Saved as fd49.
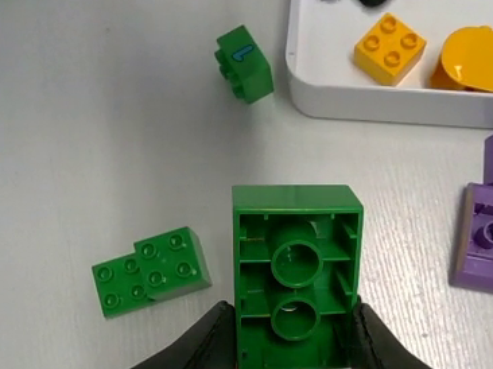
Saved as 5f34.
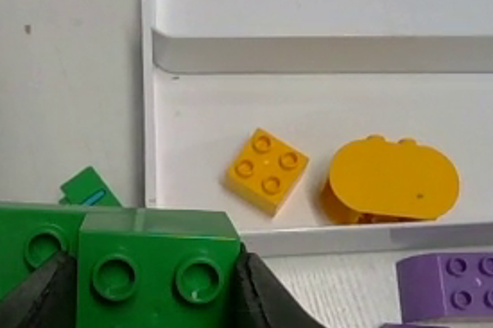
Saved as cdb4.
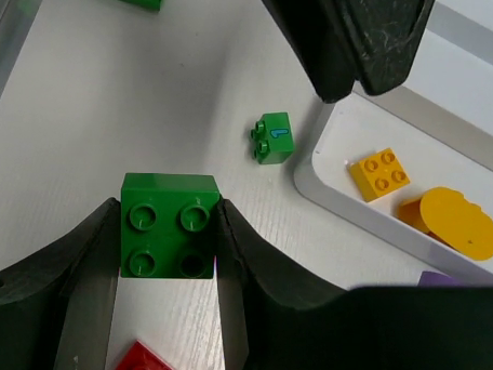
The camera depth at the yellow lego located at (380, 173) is 325 mm.
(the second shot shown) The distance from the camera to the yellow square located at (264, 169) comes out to 357 mm.
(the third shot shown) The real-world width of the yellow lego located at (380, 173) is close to 37 mm.
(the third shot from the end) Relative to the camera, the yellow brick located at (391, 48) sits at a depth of 318 mm.
